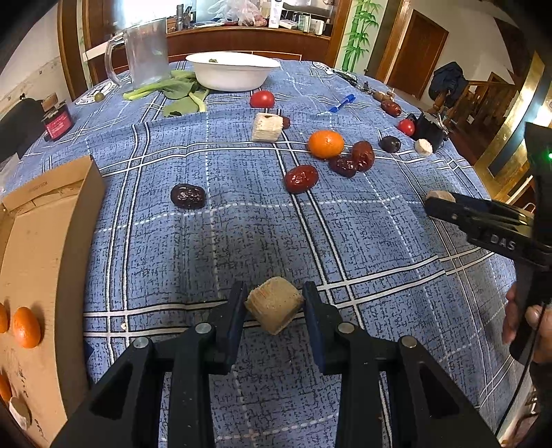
**Question:** Grasp planning: width of the dark date at (187,196) (centimetres)?
**Answer:** Close to 1.9 cm.

